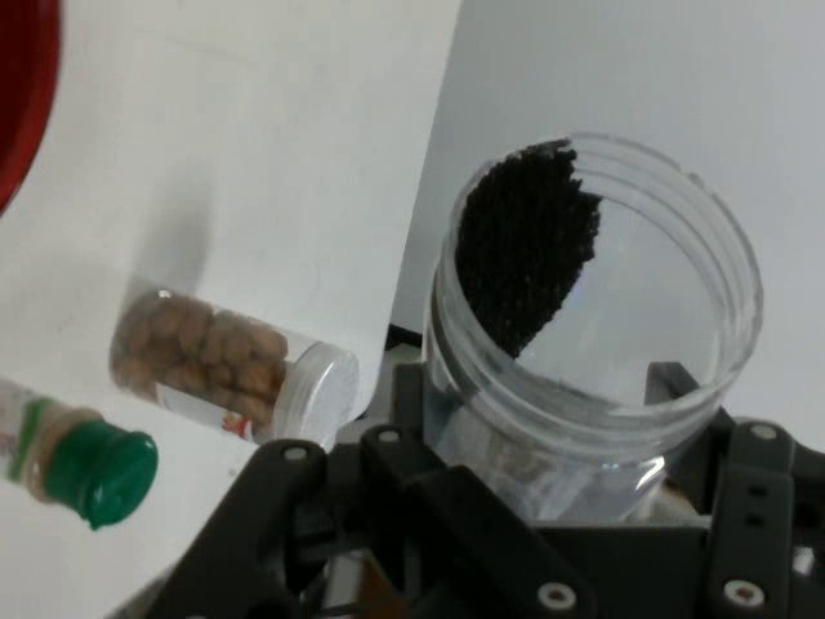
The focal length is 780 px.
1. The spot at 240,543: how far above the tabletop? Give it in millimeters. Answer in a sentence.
Its height is 219 millimeters.
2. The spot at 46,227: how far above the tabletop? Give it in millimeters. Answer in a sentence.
It's 0 millimeters up.
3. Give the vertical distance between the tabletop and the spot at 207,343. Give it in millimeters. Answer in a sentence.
Its height is 50 millimeters.
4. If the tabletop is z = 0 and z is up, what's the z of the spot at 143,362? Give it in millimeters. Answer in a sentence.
It's 20 millimeters up.
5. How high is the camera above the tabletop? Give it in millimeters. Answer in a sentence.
It's 265 millimeters up.
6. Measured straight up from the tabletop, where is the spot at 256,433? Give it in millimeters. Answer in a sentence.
Its height is 91 millimeters.
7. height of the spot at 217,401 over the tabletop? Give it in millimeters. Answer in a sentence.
It's 67 millimeters up.
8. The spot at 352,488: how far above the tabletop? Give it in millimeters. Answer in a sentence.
It's 223 millimeters up.
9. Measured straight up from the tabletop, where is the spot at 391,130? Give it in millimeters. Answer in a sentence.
Its height is 0 millimeters.
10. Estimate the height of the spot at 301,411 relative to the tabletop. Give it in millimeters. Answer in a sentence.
It's 114 millimeters up.
